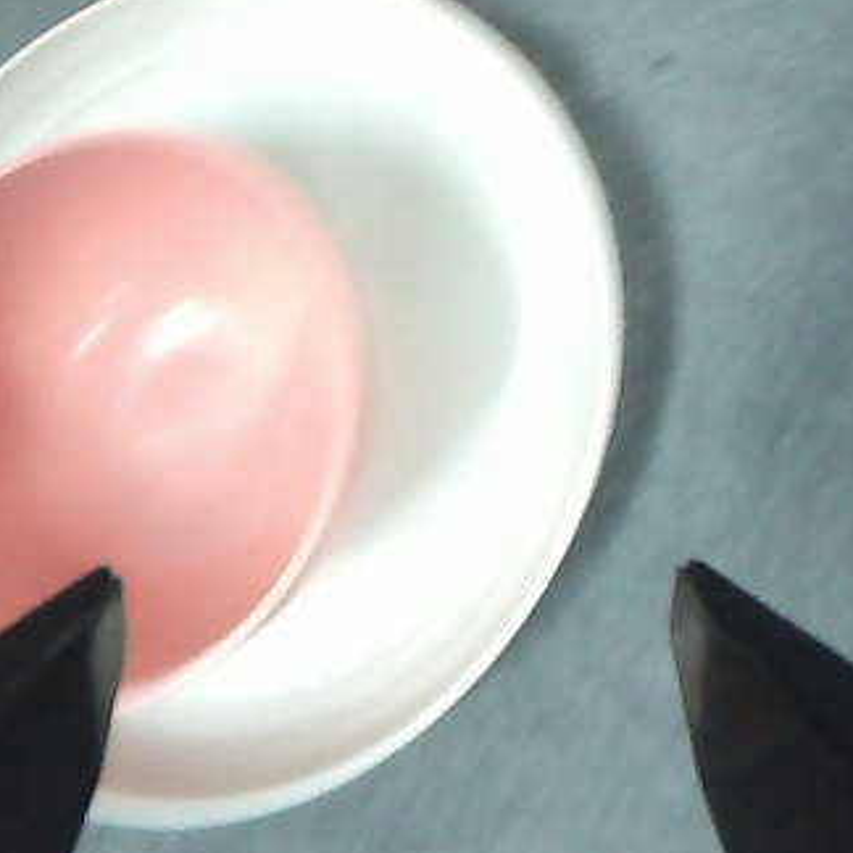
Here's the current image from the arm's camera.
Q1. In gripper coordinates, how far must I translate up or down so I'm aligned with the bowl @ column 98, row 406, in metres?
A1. 0.061 m down

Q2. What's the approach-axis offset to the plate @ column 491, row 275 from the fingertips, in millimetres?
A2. 166 mm

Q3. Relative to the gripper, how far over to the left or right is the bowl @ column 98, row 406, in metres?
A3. 0.078 m to the left

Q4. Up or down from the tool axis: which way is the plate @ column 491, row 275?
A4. down

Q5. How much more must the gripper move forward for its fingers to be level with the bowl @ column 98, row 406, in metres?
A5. 0.177 m

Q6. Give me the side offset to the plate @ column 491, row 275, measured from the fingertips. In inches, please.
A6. 0.9 in to the right

